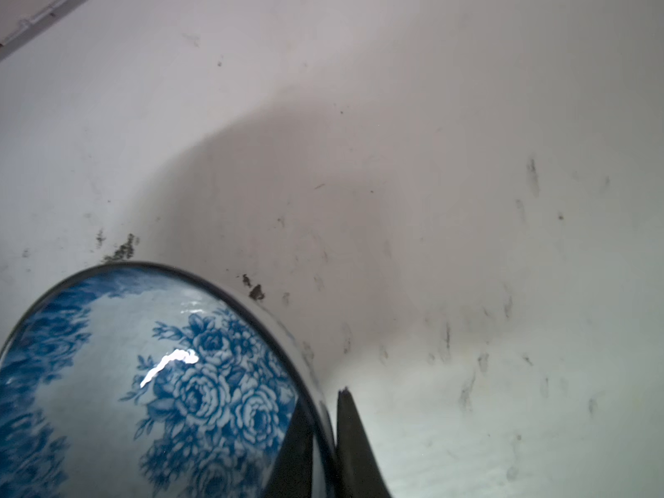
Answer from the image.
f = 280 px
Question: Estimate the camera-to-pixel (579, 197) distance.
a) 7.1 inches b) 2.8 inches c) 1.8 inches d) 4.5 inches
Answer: d

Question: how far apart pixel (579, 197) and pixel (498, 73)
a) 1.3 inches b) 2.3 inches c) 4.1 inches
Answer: b

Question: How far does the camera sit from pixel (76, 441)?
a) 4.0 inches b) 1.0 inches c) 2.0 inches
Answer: a

